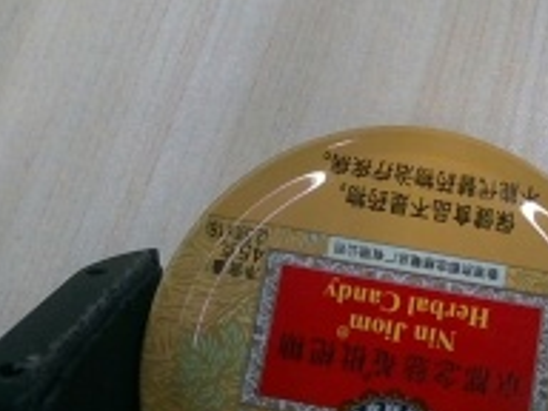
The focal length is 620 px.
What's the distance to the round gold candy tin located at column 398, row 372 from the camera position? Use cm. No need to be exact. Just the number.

8

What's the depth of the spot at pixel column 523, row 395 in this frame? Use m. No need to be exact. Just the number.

0.08

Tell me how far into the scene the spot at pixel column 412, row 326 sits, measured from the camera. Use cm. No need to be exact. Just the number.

8

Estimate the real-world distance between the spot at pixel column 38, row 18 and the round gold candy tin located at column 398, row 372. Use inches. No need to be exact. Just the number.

4

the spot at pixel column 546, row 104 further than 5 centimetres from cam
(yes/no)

yes

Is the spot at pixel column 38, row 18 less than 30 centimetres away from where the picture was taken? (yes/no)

yes

